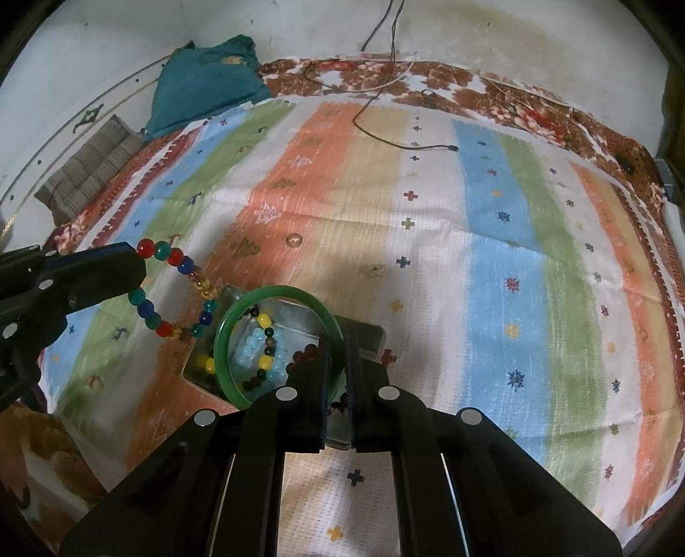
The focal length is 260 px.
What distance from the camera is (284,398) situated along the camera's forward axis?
7.4 cm

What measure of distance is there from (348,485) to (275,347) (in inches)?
5.79

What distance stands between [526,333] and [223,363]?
291 millimetres

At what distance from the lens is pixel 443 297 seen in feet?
0.877

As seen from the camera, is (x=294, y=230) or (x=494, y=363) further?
(x=294, y=230)

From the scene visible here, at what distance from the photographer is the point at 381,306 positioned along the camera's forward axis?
0.269m

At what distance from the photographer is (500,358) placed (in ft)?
0.739

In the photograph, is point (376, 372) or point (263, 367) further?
point (263, 367)

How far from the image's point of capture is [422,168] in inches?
15.28

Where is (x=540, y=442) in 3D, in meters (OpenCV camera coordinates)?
(0.200, 0.163, 0.169)

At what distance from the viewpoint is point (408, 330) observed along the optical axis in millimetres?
252

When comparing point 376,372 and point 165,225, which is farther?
point 165,225

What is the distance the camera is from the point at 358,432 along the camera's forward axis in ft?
0.220

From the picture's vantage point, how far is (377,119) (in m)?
0.489

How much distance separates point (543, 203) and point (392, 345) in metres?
0.376

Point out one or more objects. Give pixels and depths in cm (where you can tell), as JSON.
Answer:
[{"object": "green bangle", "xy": [274, 291]}, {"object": "striped cloth", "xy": [471, 240], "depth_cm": 29.6}, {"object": "bead bracelet", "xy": [180, 296]}]

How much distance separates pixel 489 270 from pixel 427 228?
0.307ft

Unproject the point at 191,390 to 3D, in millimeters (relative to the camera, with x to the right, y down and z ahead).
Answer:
(-151, 111, 219)
